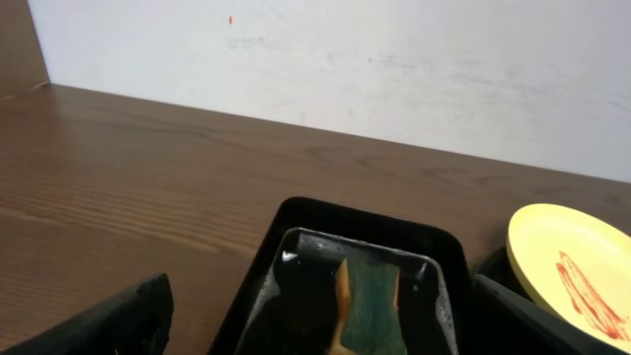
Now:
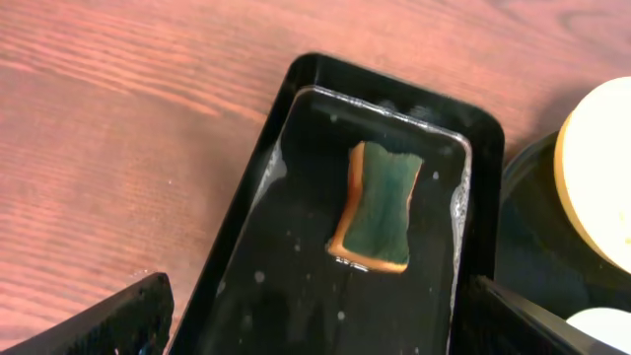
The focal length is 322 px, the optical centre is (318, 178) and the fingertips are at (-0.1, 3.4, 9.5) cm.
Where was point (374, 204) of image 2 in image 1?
[364, 306]
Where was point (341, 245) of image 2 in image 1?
[339, 344]
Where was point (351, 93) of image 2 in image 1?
[330, 231]
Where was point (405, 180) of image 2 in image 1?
[388, 284]
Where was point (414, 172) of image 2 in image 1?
[394, 277]
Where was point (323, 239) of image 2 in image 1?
[321, 351]
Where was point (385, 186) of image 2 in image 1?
[371, 291]
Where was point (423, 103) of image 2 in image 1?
[390, 230]
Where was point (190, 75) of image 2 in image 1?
[195, 223]
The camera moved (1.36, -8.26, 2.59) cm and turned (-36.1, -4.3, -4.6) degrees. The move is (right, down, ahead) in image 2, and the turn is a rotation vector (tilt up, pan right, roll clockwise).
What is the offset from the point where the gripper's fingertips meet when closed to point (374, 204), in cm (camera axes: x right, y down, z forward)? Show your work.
In image 1: (364, 306)
Lens distortion: small
Corrected for the turn = (364, 306) rotated by (36.1, 4.3, 4.6) degrees = (385, 100)
Parallax in y = 100 - 204 = -104 px
Pixels from centre = 100 - 178 = -78 px
Depth = (focal length · move down - pixels from centre · move ahead) / parallax = (322 · (-8.26) - (-78) · 2.59) / (-104) = (-2659.72 - (-202.02)) / (-104) = -2457.7 / (-104) = 23.6 cm
Right of the camera = (x - centre x) · depth / focal length = (374 - 318) · 23.6 / 322 = 4.1 cm
Down from the camera = (y - centre y) · depth / focal length = (204 - 178) · 23.6 / 322 = 1.9 cm
Offset = (right, down, depth) - fingertips = (4.1, 1.9, 23.6) - (-0.1, 3.4, 9.5) = (4.2, -1.5, 14.1) cm
Between the fingers? no
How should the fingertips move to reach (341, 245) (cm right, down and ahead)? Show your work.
In image 1: (339, 344)
Lens distortion: small
Corrected for the turn = (339, 344) rotated by (36.1, 4.3, 4.6) degrees = (357, 130)
Parallax in y = 130 - 245 = -115 px
Pixels from centre = 130 - 178 = -48 px
Depth = (focal length · move down - pixels from centre · move ahead) / parallax = (322 · (-8.26) - (-48) · 2.59) / (-115) = (-2659.72 - (-124.32)) / (-115) = -2535.4 / (-115) = 22.0 cm
Right of the camera = (x - centre x) · depth / focal length = (341 - 318) · 22.0 / 322 = 1.6 cm
Down from the camera = (y - centre y) · depth / focal length = (245 - 178) · 22.0 / 322 = 4.6 cm
Offset = (right, down, depth) - fingertips = (1.6, 4.6, 22.0) - (-0.1, 3.4, 9.5) = (1.7, 1.2, 12.5) cm
Between the fingers? no
